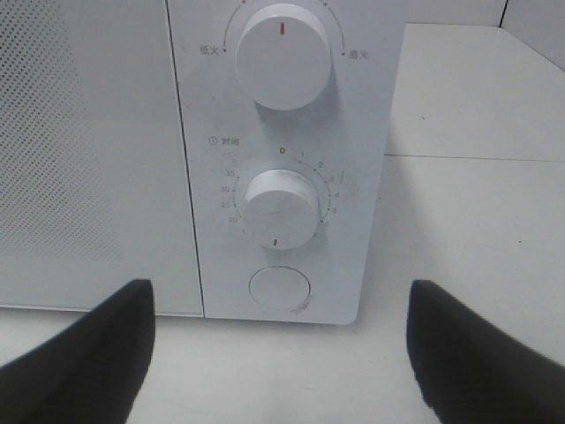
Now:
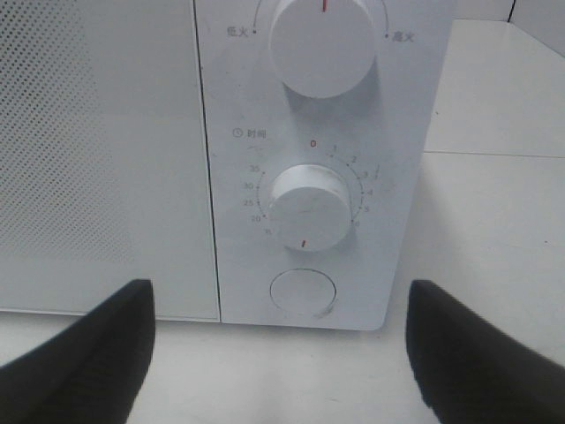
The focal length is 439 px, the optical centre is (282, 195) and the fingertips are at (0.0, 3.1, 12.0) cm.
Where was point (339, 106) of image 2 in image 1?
[304, 116]
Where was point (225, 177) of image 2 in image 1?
[203, 181]
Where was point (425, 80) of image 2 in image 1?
[380, 93]
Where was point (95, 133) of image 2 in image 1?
[82, 137]
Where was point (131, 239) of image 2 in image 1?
[118, 239]
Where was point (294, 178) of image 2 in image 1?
[265, 182]
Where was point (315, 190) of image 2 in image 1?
[284, 193]
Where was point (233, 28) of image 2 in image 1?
[205, 47]
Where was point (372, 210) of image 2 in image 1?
[340, 211]
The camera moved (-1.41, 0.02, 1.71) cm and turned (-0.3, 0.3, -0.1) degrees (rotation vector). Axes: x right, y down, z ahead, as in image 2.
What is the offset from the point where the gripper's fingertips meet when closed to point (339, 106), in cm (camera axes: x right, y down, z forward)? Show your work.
Same point in image 1: (304, 116)
Lens distortion: small
Without the rotation = (304, 116) rotated by (0.3, -0.3, 0.1) degrees = (302, 114)
Shift in x = 302 − 339 = -37 px
Pixels from centre = 302 − 282 = 20 px
Depth = (focal length × move right − pixels from centre × move ahead) / shift = (439 × (-1.41) − 20 × 1.71) / (-37) = (-618.99 − 34.2) / (-37) = -653.19 / (-37) = 17.7 cm
Right of the camera = (x − centre x) × depth / focal length = (339 − 282) × 17.7 / 439 = 2.3 cm
Down from the camera = (y − centre y) × depth / focal length = (106 − 195) × 17.7 / 439 = -3.6 cm
From the fingertips = (right, down, depth) − fingertips = (2.3, -3.6, 17.7) − (0.0, 3.1, 12.0) = (2.3, -6.7, 5.7) cm
Would the fingertips close on that exact spot? no
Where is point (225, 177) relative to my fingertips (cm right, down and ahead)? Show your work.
Same point in image 1: (203, 181)
Lens distortion: small
Without the rotation = (203, 181) rotated by (0.3, -0.3, 0.1) degrees = (201, 179)
Shift in x = 201 − 225 = -24 px
Pixels from centre = 201 − 282 = -81 px
Depth = (focal length × move right − pixels from centre × move ahead) / shift = (439 × (-1.41) − (-81) × 1.71) / (-24) = (-618.99 − (-138.51)) / (-24) = -480.48 / (-24) = 20.0 cm
Right of the camera = (x − centre x) × depth / focal length = (225 − 282) × 20.0 / 439 = -2.6 cm
Down from the camera = (y − centre y) × depth / focal length = (177 − 195) × 20.0 / 439 = -0.8 cm
From the fingertips = (right, down, depth) − fingertips = (-2.6, -0.8, 20.0) − (0.0, 3.1, 12.0) = (-2.6, -3.9, 8.0) cm
Would the fingertips close on that exact spot? no
